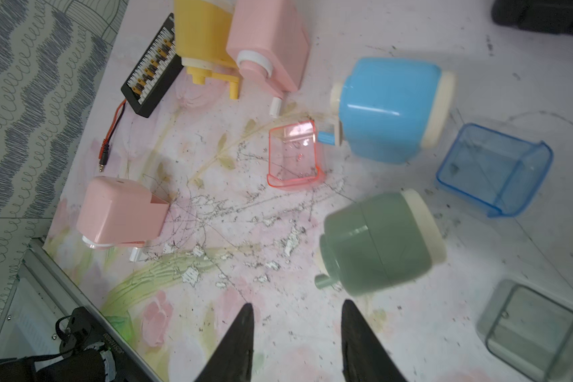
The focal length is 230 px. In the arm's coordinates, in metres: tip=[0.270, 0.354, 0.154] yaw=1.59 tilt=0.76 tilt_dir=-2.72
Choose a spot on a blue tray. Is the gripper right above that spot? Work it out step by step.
Blue tray: pixel (495, 167)
Going straight down, the gripper lands at: (345, 272)
Error right in the picture ≈ 0.129 m
Error up in the picture ≈ 0.086 m
Picture right, in the arm's axes = (cos(yaw), sin(yaw)) = (cos(1.59), sin(1.59)) = (-0.019, 1.000)
Picture up, in the arm's axes = (-sin(yaw), cos(yaw)) = (-1.000, -0.019)
Move = error right × picture right + error up × picture up = 0.129 × (-0.019, 1.000) + 0.086 × (-1.000, -0.019) = (-0.088, 0.127) m
New position = tip + move = (0.270, 0.354) + (-0.088, 0.127) = (0.182, 0.481) m
Length of the move = √((-0.088)² + 0.127²) = 0.155 m
Lined up (within 0.02 m)? 0.155 ≥ 0.02, so no
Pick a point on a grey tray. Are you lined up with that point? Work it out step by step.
Grey tray: pixel (546, 334)
Going straight down, the gripper lands at: (345, 272)
Error right in the picture ≈ 0.144 m
Error up in the picture ≈ -0.034 m
Picture right, in the arm's axes = (cos(yaw), sin(yaw)) = (cos(1.59), sin(1.59)) = (-0.019, 1.000)
Picture up, in the arm's axes = (-sin(yaw), cos(yaw)) = (-1.000, -0.019)
Move = error right × picture right + error up × picture up = 0.144 × (-0.019, 1.000) + (-0.034) × (-1.000, -0.019) = (0.031, 0.145) m
New position = tip + move = (0.270, 0.354) + (0.031, 0.145) = (0.301, 0.499) m
Length of the move = √(0.031² + 0.145²) = 0.148 m
Lined up (within 0.02 m)? 0.148 ≥ 0.02, so no
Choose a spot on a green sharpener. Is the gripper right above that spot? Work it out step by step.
Green sharpener: pixel (376, 240)
Going straight down, the gripper lands at: (345, 272)
Error right in the picture ≈ 0.033 m
Error up in the picture ≈ 0.029 m
Picture right, in the arm's axes = (cos(yaw), sin(yaw)) = (cos(1.59), sin(1.59)) = (-0.019, 1.000)
Picture up, in the arm's axes = (-sin(yaw), cos(yaw)) = (-1.000, -0.019)
Move = error right × picture right + error up × picture up = 0.033 × (-0.019, 1.000) + 0.029 × (-1.000, -0.019) = (-0.030, 0.032) m
New position = tip + move = (0.270, 0.354) + (-0.030, 0.032) = (0.240, 0.386) m
Length of the move = √((-0.030)² + 0.032²) = 0.044 m
Lined up (within 0.02 m)? 0.044 ≥ 0.02, so no
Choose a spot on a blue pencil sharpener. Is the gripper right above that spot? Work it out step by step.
Blue pencil sharpener: pixel (390, 108)
Going straight down, the gripper lands at: (345, 272)
Error right in the picture ≈ 0.047 m
Error up in the picture ≈ 0.107 m
Picture right, in the arm's axes = (cos(yaw), sin(yaw)) = (cos(1.59), sin(1.59)) = (-0.019, 1.000)
Picture up, in the arm's axes = (-sin(yaw), cos(yaw)) = (-1.000, -0.019)
Move = error right × picture right + error up × picture up = 0.047 × (-0.019, 1.000) + 0.107 × (-1.000, -0.019) = (-0.108, 0.045) m
New position = tip + move = (0.270, 0.354) + (-0.108, 0.045) = (0.162, 0.399) m
Length of the move = √((-0.108)² + 0.045²) = 0.117 m
Lined up (within 0.02 m)? 0.117 ≥ 0.02, so no
